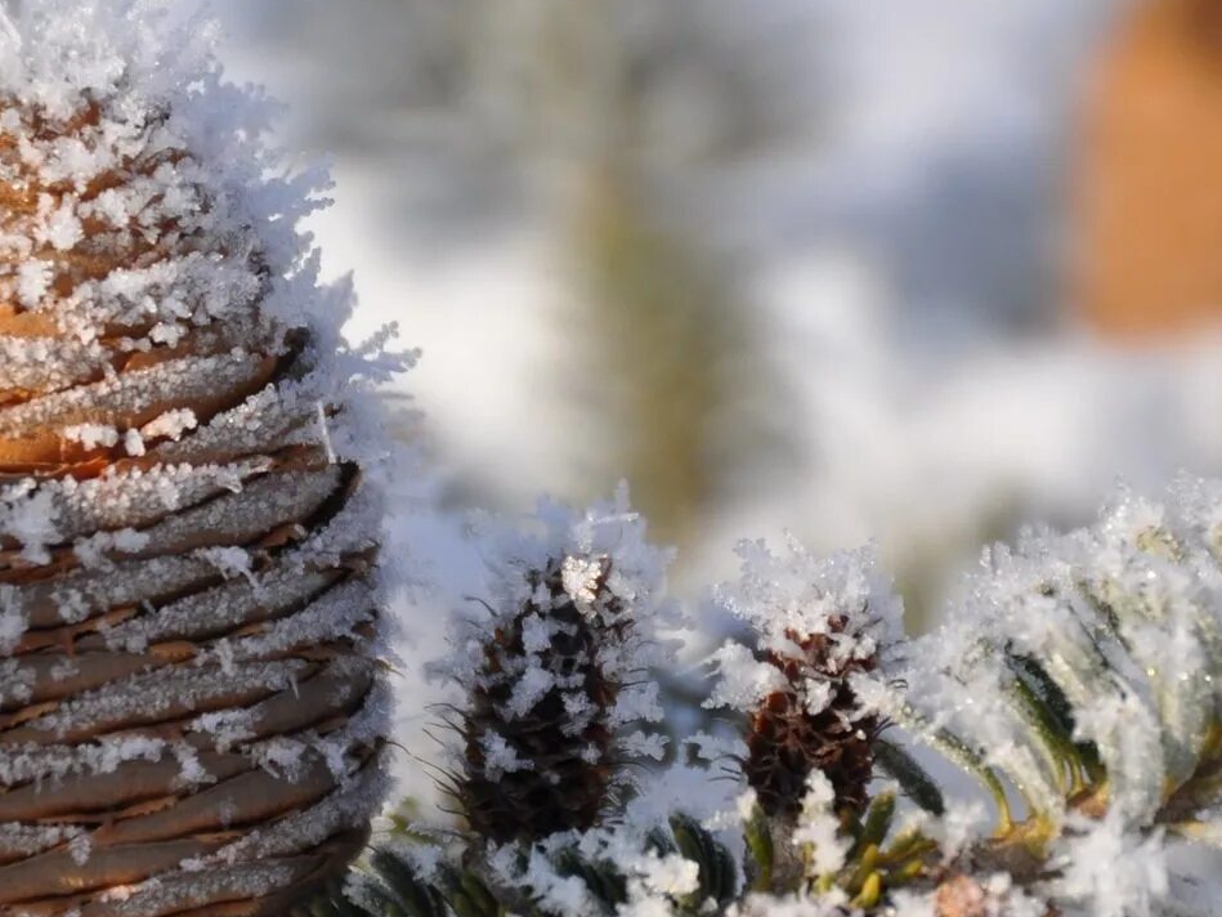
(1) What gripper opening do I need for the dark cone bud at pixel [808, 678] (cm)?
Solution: 0.9
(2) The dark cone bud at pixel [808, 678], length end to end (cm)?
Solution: 1.4
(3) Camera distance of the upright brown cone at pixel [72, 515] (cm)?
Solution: 16.7
